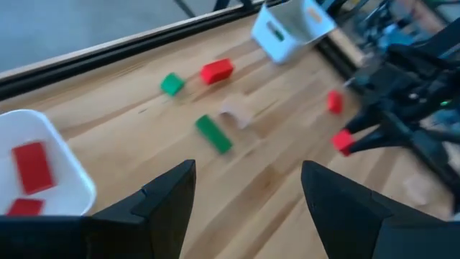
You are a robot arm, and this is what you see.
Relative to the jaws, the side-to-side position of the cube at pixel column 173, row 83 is 12 cm to the left.
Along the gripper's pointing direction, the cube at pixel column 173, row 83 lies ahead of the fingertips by 33 cm.
